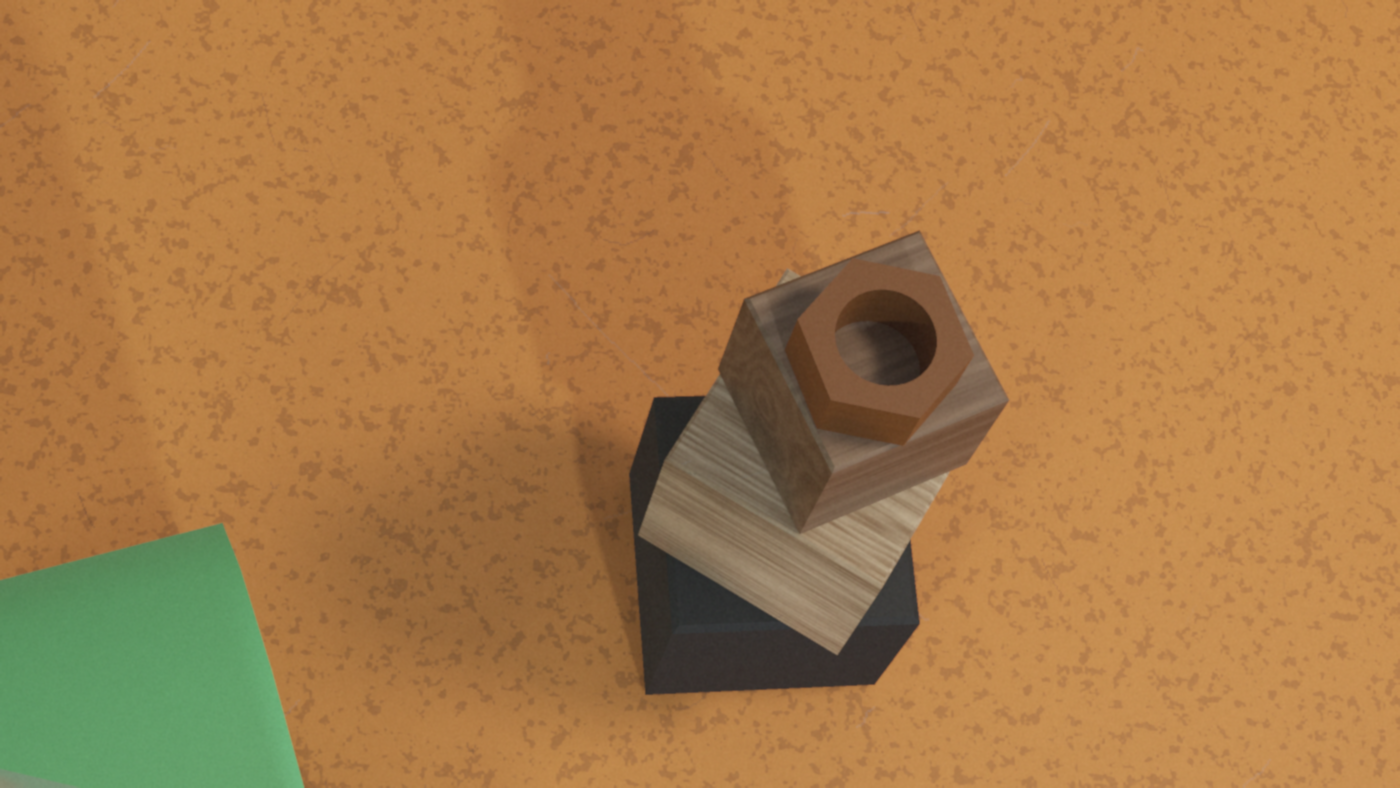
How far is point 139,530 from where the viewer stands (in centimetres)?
55.3

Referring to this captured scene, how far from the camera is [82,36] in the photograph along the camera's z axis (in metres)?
0.592

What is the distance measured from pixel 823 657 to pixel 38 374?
0.176 metres

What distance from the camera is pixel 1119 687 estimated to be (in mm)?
569

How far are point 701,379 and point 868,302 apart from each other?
14.1cm

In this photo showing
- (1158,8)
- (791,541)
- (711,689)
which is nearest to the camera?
(791,541)

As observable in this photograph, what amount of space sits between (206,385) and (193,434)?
11 millimetres

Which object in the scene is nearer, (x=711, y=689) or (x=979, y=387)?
(x=979, y=387)

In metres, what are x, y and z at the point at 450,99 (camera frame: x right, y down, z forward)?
(-0.056, -0.066, 0.598)

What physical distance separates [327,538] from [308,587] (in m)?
0.011

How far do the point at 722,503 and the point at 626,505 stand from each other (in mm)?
94

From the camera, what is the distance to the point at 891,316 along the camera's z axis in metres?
0.448

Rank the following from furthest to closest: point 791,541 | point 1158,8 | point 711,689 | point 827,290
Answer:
point 1158,8 → point 711,689 → point 791,541 → point 827,290

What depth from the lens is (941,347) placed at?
0.437m

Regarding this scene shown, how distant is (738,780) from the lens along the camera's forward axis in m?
0.551

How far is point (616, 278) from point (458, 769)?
0.115 m

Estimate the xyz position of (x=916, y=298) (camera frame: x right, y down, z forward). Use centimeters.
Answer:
(3.6, -1.6, 43.9)

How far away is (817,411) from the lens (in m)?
0.440

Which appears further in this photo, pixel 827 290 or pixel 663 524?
pixel 663 524

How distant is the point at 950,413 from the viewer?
1.469ft

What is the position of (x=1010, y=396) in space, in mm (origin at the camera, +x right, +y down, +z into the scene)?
(69, 1, 590)

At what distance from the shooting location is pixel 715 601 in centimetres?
51.3
